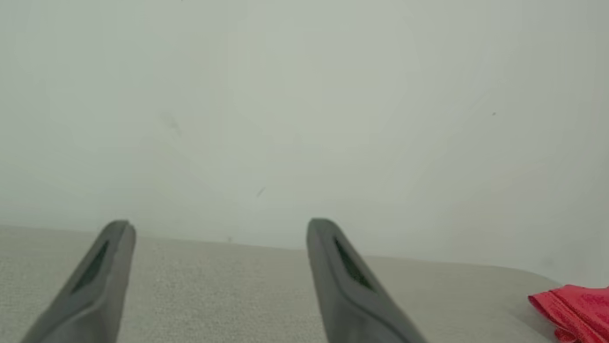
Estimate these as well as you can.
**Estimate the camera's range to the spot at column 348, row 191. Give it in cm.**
around 76.5 cm

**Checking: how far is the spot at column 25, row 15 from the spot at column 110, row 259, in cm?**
around 51.4 cm

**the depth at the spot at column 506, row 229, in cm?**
around 97.0 cm

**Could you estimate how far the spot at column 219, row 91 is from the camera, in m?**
around 0.598 m

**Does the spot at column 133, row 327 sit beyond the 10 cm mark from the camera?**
yes

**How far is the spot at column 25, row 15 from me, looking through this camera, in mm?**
around 456 mm

